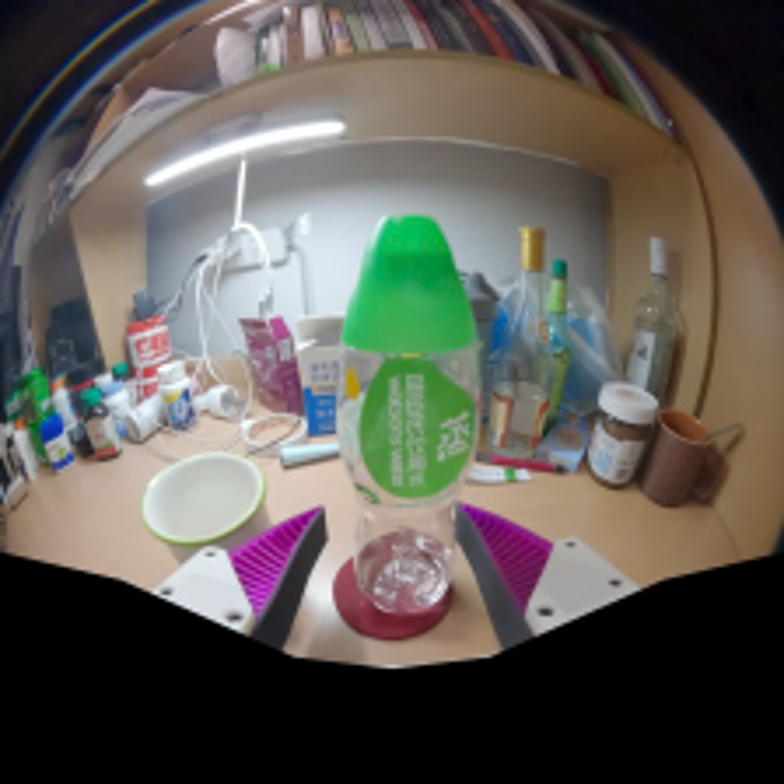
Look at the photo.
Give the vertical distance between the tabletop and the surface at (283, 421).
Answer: The surface at (283, 421) is 0 millimeters above the tabletop.
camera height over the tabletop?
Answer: The camera is 216 millimeters above the tabletop.
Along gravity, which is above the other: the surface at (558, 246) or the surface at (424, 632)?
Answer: The one that's higher is the surface at (558, 246).
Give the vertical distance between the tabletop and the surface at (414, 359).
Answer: Relative to the tabletop, the height of the surface at (414, 359) is 186 millimeters.
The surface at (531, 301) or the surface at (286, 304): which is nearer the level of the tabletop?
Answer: The one that's lower is the surface at (286, 304).
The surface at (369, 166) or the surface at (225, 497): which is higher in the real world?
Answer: The one that's higher is the surface at (369, 166).
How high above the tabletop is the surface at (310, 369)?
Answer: The surface at (310, 369) is 98 millimeters above the tabletop.
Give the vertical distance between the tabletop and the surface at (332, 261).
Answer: The surface at (332, 261) is 240 millimeters above the tabletop.
